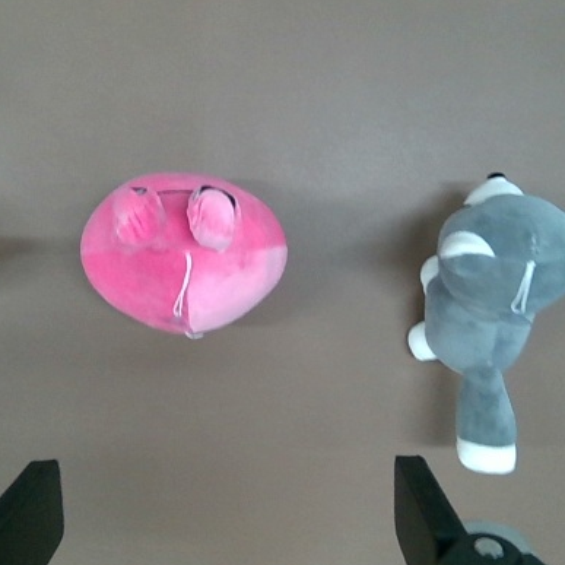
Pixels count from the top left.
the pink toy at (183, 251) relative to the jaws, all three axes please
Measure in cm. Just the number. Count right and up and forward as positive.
-5.3, 3.4, 29.9
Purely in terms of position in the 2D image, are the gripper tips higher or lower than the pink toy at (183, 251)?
lower
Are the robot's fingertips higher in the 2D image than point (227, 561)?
yes
